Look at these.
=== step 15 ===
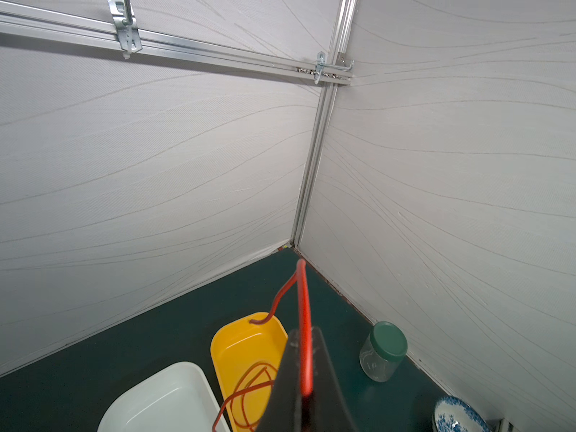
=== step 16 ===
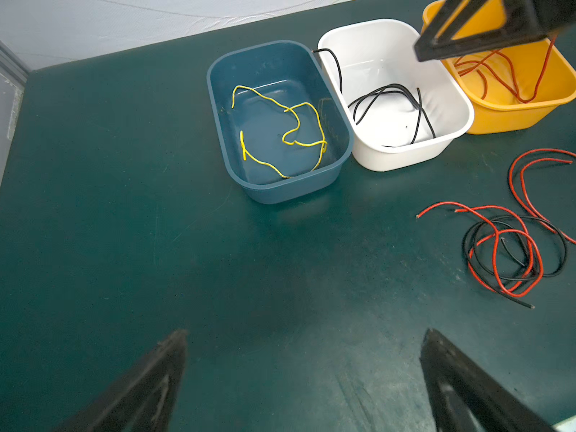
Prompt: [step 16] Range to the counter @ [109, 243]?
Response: about 344 millimetres

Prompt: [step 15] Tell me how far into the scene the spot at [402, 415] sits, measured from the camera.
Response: about 535 millimetres

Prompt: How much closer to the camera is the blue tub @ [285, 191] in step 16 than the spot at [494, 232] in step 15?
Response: 176 millimetres

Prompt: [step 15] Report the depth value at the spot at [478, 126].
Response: about 453 millimetres

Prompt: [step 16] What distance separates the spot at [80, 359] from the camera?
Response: about 291 millimetres

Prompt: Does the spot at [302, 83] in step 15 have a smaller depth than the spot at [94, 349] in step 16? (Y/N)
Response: N

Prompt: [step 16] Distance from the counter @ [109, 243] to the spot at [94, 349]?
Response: about 120 millimetres

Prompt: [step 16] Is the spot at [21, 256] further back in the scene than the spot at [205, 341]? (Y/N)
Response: Y

